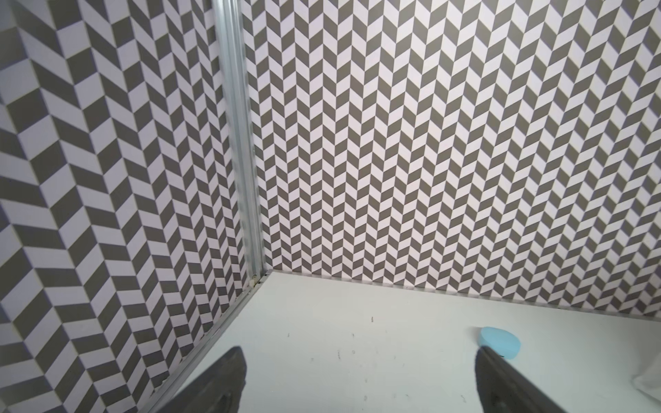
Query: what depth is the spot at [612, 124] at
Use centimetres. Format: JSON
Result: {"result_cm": 38.5}
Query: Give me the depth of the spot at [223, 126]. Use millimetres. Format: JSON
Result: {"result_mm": 418}
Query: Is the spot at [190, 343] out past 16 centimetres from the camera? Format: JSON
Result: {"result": true}
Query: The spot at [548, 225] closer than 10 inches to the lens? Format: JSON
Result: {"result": false}
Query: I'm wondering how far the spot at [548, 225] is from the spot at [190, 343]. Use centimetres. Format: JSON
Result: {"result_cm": 70.1}
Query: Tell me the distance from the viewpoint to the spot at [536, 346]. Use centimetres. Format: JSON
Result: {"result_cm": 38.2}
